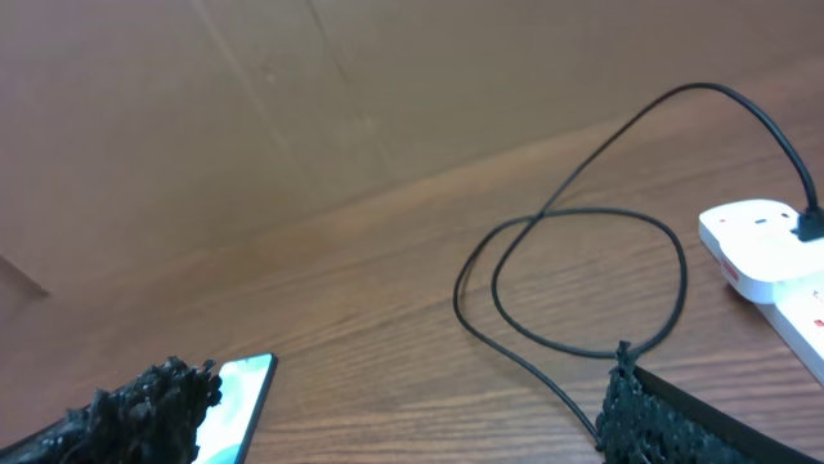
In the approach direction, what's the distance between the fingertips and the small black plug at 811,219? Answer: The forward offset of the small black plug at 811,219 from the gripper's fingertips along the approach axis is 0.171 meters.
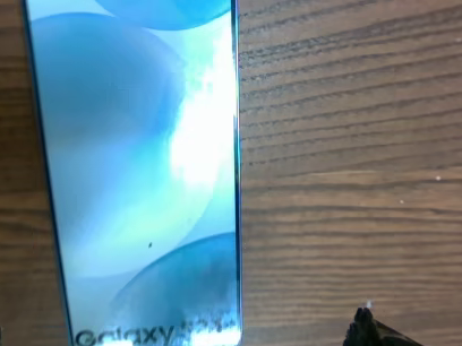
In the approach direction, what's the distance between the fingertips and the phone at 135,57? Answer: The forward offset of the phone at 135,57 from the gripper's fingertips along the approach axis is 0.071 meters.
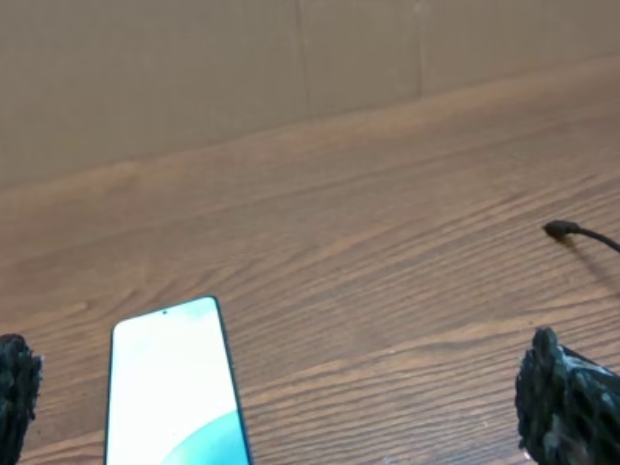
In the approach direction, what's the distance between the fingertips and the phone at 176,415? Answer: The forward offset of the phone at 176,415 from the gripper's fingertips along the approach axis is 0.125 meters.
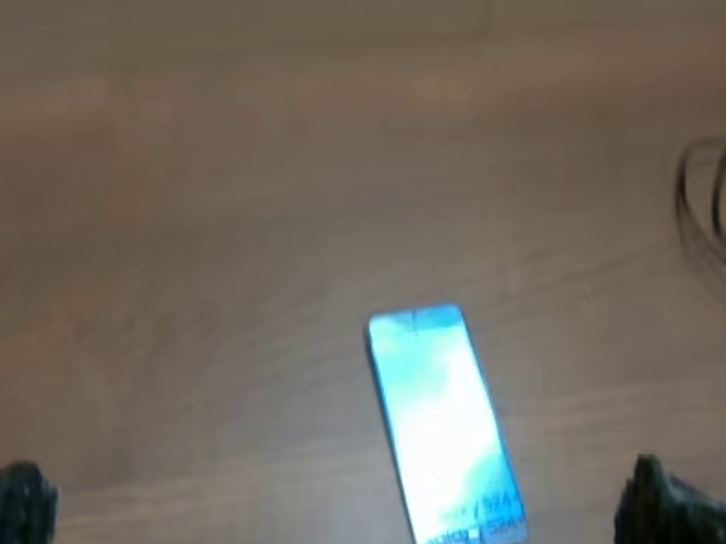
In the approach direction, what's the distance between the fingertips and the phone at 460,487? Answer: The forward offset of the phone at 460,487 from the gripper's fingertips along the approach axis is 0.224 meters.
